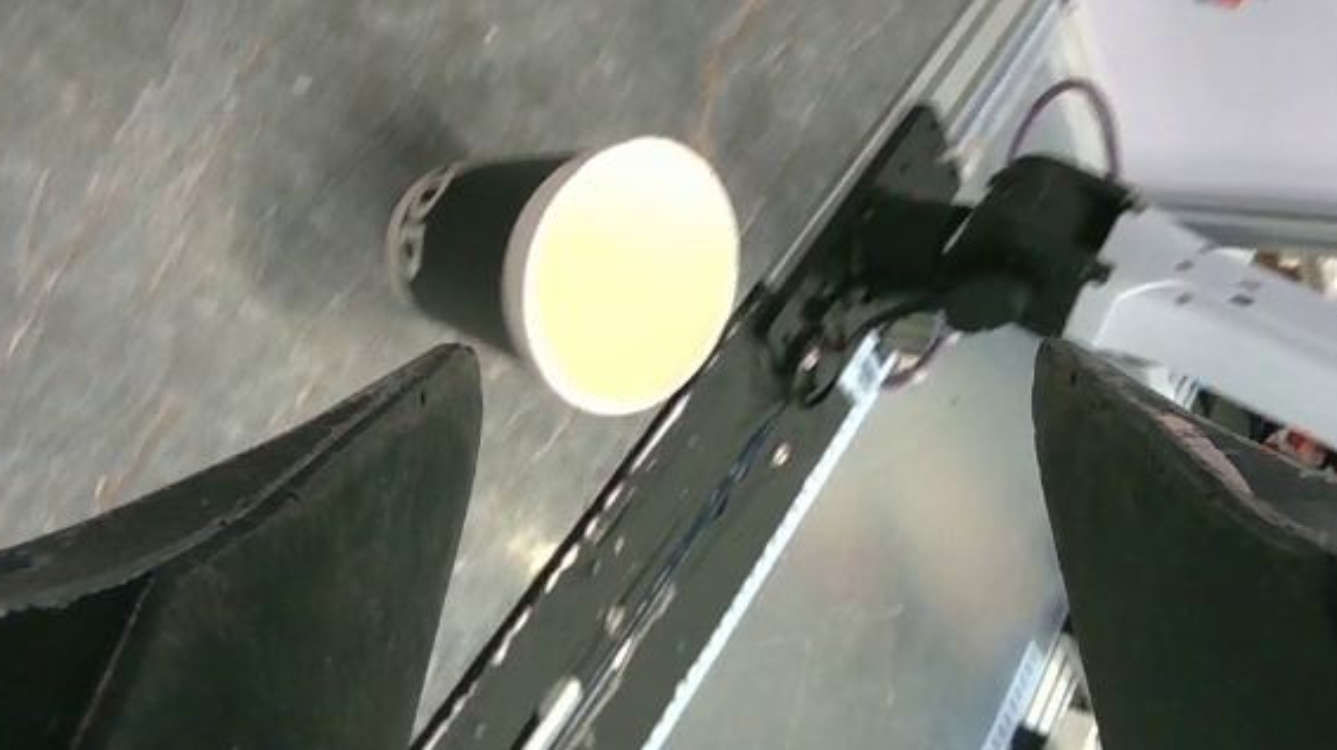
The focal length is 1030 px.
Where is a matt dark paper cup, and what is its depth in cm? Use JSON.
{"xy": [562, 254], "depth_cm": 30.7}
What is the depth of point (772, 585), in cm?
57.0
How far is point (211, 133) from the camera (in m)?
0.332
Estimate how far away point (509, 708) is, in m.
0.443
